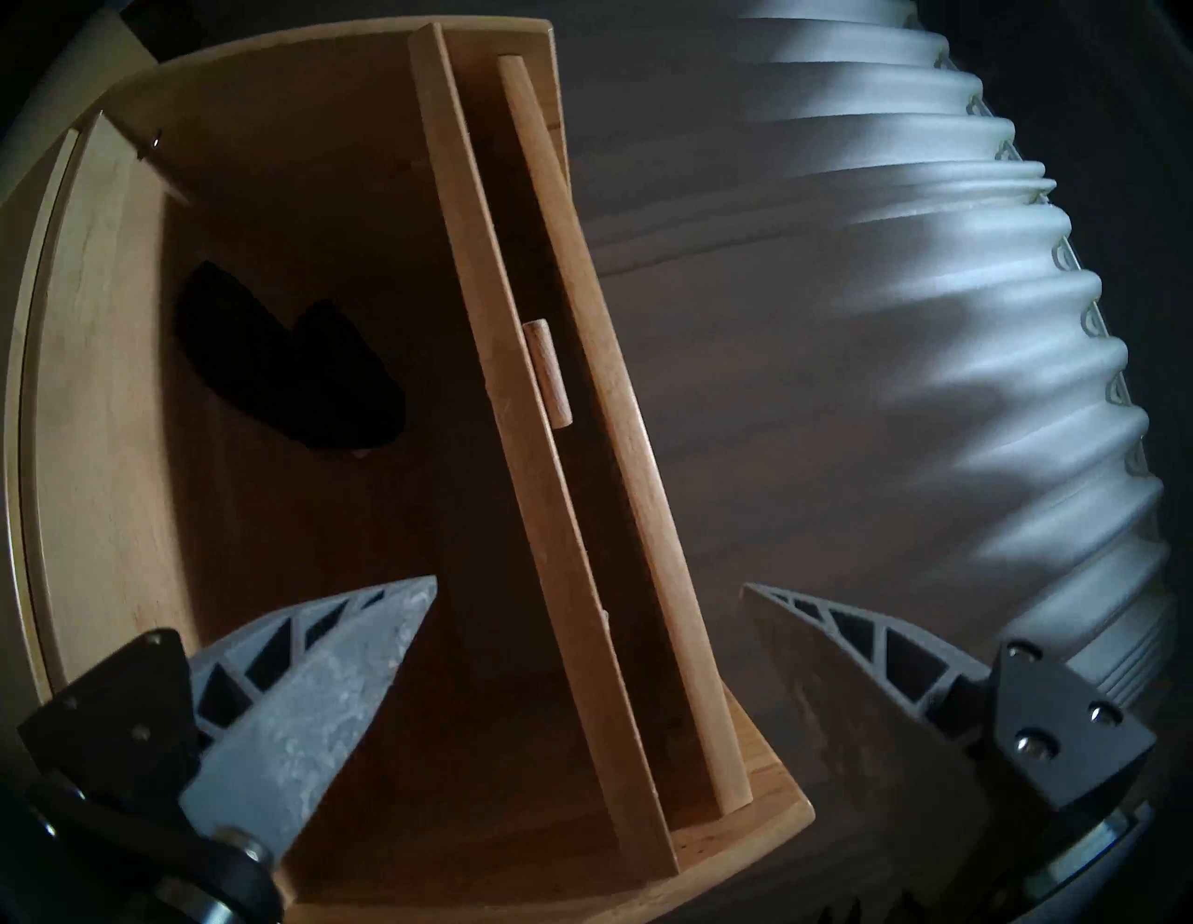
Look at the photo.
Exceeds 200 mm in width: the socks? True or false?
false
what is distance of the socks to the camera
about 252 mm
